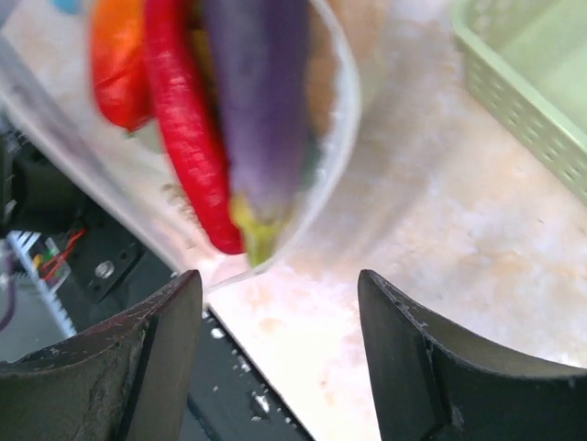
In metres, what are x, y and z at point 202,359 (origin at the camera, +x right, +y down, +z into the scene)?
(-0.073, 0.111, 0.316)

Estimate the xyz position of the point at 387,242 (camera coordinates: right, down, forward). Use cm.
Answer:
(6.5, 1.5, 27.7)

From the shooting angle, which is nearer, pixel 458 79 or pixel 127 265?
pixel 458 79

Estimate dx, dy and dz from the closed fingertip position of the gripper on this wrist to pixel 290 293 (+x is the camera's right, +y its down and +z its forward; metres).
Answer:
(0.002, 0.033, 0.149)

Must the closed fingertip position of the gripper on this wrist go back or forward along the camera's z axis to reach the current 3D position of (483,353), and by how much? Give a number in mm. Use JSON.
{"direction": "back", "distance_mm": 75}

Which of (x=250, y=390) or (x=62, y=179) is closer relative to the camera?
(x=250, y=390)

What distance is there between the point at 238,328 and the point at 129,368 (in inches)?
9.47

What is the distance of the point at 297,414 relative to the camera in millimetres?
286

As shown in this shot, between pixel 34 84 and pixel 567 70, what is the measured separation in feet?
1.609

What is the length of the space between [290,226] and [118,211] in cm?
23.0

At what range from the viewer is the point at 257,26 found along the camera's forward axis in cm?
15.0

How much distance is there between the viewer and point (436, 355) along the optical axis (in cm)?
7.5

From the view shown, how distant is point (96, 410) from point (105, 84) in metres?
0.164

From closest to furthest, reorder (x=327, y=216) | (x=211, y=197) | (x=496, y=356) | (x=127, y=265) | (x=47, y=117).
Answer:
(x=496, y=356)
(x=211, y=197)
(x=327, y=216)
(x=127, y=265)
(x=47, y=117)

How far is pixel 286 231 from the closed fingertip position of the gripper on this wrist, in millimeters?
47

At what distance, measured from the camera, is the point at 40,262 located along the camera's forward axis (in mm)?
389

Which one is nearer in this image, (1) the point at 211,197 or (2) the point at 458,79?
(1) the point at 211,197

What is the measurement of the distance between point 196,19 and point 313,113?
64mm

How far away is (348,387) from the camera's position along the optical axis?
10.85 inches

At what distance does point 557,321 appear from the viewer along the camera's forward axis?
0.774ft

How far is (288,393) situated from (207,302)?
3.75 inches

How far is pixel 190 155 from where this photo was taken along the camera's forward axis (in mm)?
178

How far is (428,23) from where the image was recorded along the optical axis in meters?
0.282

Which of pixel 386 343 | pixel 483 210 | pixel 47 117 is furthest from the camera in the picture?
pixel 47 117

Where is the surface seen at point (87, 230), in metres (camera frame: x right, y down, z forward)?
(-0.192, 0.009, 0.366)

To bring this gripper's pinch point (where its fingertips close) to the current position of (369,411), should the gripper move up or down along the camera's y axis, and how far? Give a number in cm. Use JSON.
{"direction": "down", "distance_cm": 10.8}

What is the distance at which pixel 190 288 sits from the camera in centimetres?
12.4
